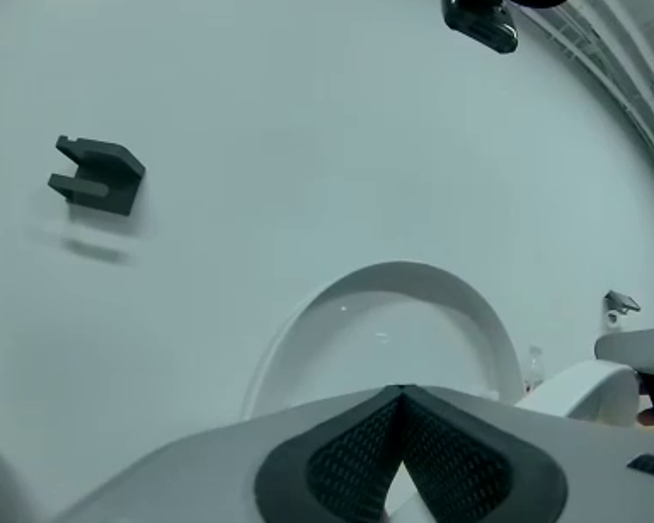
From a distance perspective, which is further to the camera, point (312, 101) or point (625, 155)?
point (625, 155)

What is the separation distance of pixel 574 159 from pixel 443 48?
753mm

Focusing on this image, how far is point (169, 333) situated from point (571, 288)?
113.6cm

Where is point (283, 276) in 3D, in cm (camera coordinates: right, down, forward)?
(-8.2, 2.9, 49.9)

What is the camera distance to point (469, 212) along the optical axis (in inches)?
23.36

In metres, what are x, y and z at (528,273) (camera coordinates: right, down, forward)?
(0.583, 0.036, 0.603)

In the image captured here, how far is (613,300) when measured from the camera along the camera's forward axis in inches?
25.28

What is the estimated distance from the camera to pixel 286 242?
1.669 ft

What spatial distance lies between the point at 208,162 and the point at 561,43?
1940 mm

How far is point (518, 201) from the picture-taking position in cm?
63.6

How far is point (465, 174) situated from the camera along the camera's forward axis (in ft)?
2.001

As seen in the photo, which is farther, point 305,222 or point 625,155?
point 625,155

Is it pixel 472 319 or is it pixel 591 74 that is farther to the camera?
pixel 591 74

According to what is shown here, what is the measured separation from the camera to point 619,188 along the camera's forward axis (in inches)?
33.10

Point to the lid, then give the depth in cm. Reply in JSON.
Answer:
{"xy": [390, 321], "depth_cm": 28.2}

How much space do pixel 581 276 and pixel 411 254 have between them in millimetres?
751

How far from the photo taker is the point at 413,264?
0.279 meters

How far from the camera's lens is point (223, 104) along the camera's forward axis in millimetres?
524
